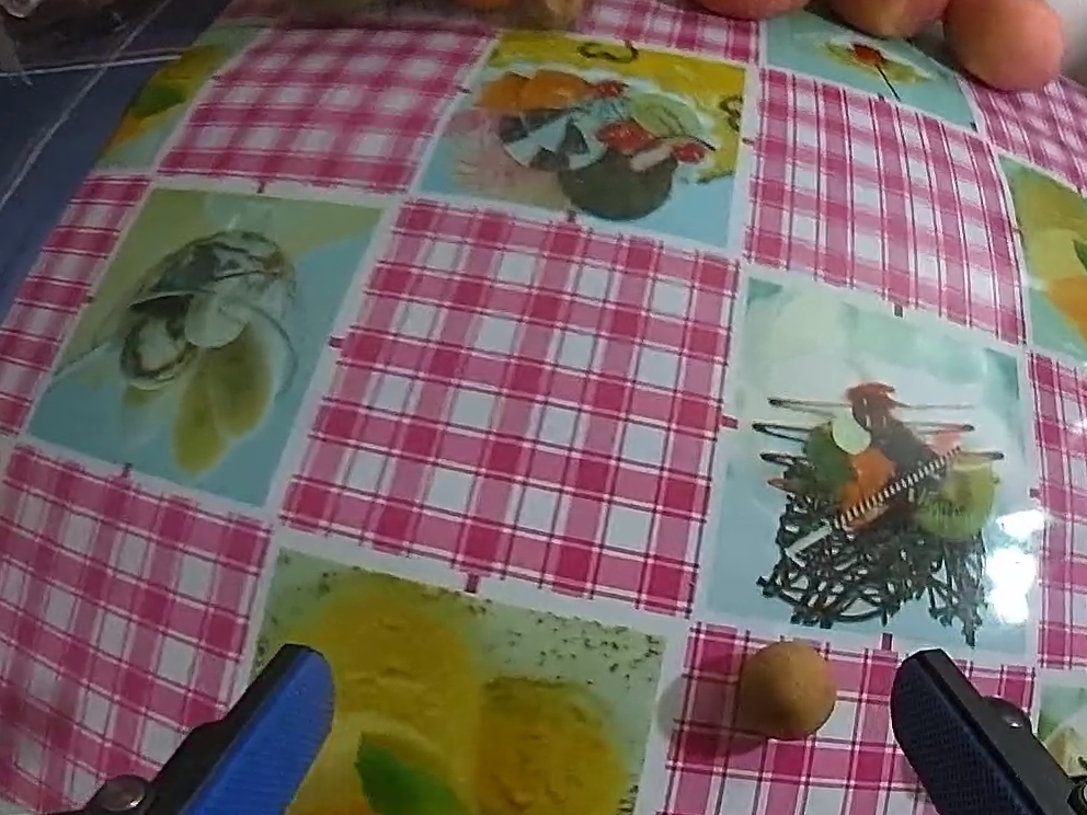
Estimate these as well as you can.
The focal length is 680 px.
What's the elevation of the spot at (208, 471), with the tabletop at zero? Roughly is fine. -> about 0.00 m
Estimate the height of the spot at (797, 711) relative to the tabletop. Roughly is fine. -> about 0.02 m
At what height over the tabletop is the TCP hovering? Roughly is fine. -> about 0.05 m
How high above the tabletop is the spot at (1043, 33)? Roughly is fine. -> about 0.05 m
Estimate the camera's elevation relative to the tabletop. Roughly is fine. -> about 0.19 m
